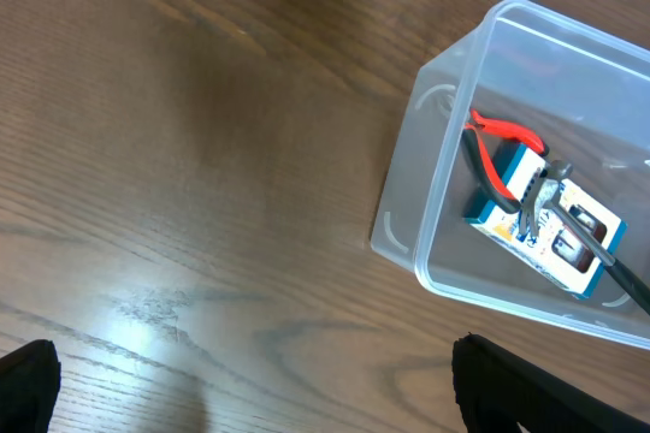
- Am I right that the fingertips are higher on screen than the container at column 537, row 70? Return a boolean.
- false
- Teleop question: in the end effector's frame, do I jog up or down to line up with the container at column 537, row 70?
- up
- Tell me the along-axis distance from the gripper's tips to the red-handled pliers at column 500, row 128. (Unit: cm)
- 26.2 cm
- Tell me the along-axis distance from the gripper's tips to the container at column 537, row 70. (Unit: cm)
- 24.4 cm
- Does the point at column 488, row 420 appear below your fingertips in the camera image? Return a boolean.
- true
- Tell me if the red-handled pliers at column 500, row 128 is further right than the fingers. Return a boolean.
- true
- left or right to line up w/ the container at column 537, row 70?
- right
